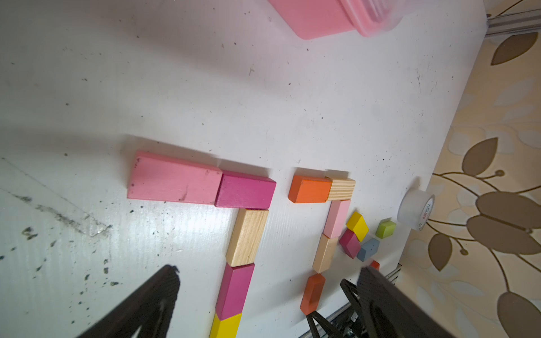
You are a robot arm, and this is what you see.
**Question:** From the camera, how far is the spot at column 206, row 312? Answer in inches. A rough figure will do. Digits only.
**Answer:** 8

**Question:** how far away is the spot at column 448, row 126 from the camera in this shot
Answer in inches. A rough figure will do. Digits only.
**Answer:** 21

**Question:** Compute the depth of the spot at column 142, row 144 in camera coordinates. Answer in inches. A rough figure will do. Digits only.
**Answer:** 5

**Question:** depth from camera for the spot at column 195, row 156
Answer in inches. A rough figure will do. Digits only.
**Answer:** 6

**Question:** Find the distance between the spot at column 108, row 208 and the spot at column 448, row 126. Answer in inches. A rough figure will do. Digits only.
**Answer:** 30

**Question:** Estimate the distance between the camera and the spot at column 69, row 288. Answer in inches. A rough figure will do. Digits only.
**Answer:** 5

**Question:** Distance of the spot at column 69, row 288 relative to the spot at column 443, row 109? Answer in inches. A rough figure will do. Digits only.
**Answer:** 28

